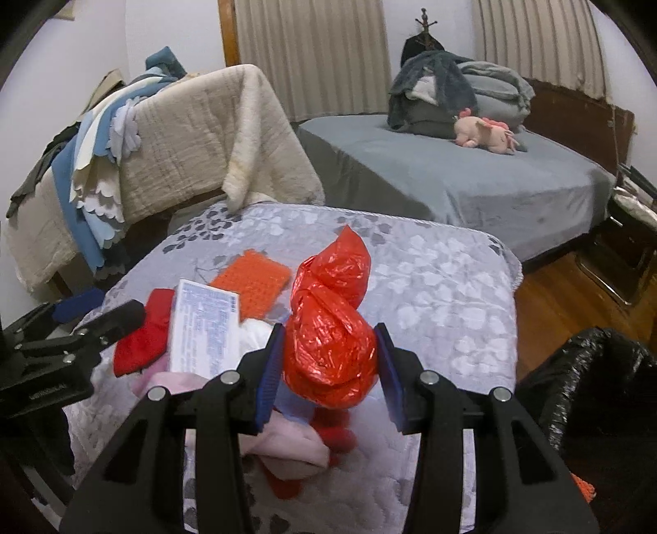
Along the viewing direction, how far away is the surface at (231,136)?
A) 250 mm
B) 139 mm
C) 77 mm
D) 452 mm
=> D
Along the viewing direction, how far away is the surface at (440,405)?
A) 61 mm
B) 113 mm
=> A
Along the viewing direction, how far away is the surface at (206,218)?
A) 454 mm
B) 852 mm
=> A
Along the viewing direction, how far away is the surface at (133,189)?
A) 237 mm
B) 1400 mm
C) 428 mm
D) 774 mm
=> C
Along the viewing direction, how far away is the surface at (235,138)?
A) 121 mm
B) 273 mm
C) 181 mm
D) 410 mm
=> D
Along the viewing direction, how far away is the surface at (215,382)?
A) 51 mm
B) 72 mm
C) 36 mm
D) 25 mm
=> B
